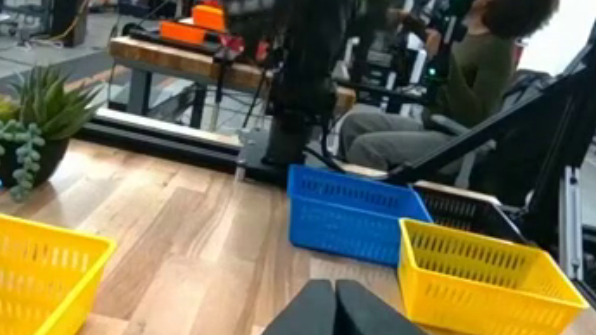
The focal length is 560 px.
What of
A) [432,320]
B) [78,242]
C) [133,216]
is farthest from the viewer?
[133,216]

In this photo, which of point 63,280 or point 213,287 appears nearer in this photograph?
point 63,280

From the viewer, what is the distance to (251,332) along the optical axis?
16.21 inches

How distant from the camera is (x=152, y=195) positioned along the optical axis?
0.62m

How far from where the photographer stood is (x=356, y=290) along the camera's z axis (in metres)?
0.10

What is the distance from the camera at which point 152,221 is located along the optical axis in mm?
555

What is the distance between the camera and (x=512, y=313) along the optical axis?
45.4 cm

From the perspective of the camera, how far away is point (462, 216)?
75.6 cm

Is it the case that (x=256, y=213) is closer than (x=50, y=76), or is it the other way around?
(x=50, y=76)

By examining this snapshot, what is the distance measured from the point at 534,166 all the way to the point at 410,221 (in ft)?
1.21

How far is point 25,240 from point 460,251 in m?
0.37

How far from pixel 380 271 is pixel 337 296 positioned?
47.5 cm

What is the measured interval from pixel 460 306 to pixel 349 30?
12.65 inches

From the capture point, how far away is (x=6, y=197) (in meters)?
0.54

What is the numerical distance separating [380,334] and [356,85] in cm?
168.9

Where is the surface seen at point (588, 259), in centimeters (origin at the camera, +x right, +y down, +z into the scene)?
(40.0, 12.8, 76.5)

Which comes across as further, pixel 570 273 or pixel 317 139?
pixel 317 139

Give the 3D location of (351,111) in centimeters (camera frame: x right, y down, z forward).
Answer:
(16.3, -16.9, 173.6)

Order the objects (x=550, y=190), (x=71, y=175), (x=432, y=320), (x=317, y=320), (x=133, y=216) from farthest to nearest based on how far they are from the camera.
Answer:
(x=550, y=190) > (x=71, y=175) > (x=133, y=216) > (x=432, y=320) > (x=317, y=320)

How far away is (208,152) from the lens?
2.499 ft

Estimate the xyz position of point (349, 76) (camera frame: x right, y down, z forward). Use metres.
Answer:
(0.178, -0.310, 1.966)

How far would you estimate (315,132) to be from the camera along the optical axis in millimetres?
757

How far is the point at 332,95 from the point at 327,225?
0.23 meters
